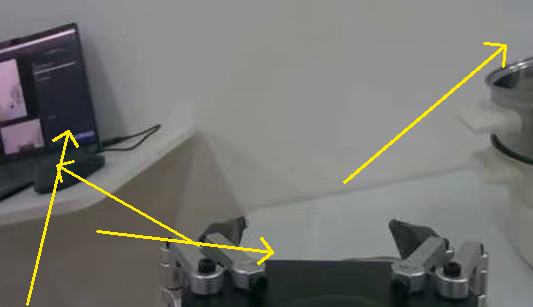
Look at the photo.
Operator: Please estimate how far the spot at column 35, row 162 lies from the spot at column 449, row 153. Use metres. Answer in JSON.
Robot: {"estimate_m": 0.80}
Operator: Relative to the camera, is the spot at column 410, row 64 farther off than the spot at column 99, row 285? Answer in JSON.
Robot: {"estimate": false}
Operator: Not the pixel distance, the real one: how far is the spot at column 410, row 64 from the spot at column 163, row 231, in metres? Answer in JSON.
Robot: {"estimate_m": 0.64}
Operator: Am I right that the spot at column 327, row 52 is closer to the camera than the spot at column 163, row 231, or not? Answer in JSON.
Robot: {"estimate": true}
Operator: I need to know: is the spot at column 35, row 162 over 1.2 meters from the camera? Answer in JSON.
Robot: {"estimate": false}
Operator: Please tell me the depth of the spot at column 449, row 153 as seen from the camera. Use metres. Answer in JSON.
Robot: {"estimate_m": 0.69}
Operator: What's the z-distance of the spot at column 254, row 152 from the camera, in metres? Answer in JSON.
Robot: {"estimate_m": 0.78}
